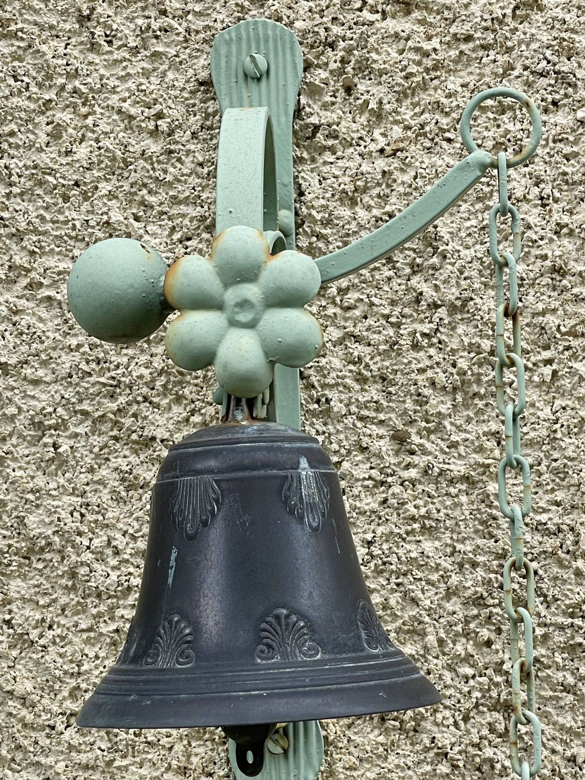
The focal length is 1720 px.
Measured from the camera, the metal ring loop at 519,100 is 89.7 cm away.
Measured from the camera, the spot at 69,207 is 107.8 cm away.
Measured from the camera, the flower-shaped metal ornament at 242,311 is 82.5 cm away.
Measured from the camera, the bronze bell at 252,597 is 81.3 cm away.
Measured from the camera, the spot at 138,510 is 103.7 cm away.
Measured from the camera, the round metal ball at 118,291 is 84.7 cm away.
